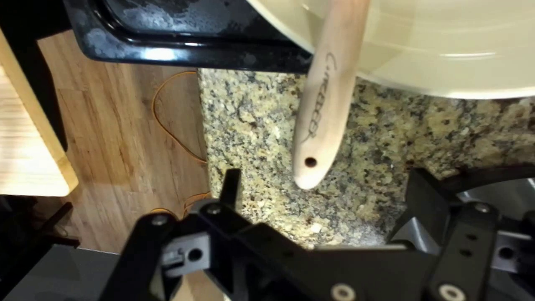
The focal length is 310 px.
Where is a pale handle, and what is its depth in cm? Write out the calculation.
Location: (329, 86)
Edges: (304, 87), (351, 97)
Size in pixels = √((351 - 304)² + (97 - 87)²) = 48 px
Real size ≈ 2.1 cm
Distance = focal length · real size / size in pixels = 310 · 2.1 / 48 = 13.6 cm
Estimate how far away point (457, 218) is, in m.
0.103
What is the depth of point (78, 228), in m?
1.995
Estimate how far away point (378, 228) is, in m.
0.363
